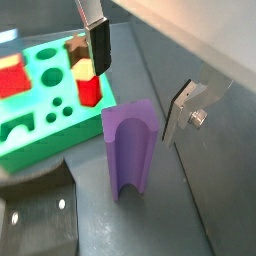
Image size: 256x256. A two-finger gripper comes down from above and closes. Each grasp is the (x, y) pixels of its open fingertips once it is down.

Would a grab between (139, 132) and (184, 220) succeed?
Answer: No

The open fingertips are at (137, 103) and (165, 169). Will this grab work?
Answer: Yes

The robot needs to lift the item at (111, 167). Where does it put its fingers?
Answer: [[98, 158], [161, 138]]

